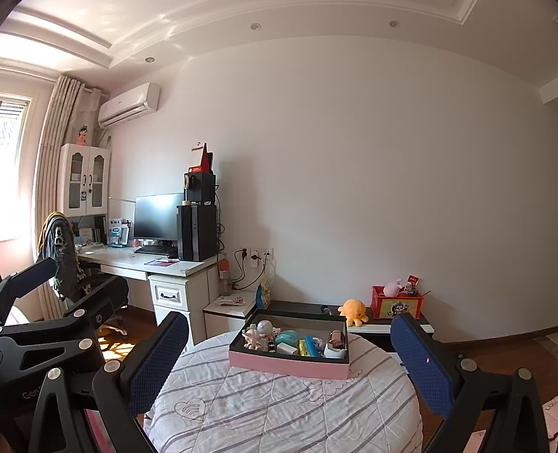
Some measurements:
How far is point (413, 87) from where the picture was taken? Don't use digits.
one hundred forty-six centimetres

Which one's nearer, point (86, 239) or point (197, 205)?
point (197, 205)

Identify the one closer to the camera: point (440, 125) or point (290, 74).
point (440, 125)

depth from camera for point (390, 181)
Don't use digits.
one hundred fifty-five centimetres

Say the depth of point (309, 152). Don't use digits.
one hundred sixty-six centimetres

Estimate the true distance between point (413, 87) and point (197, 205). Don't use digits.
one hundred eighty-four centimetres

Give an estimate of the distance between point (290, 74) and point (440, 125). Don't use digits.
one hundred twenty-three centimetres

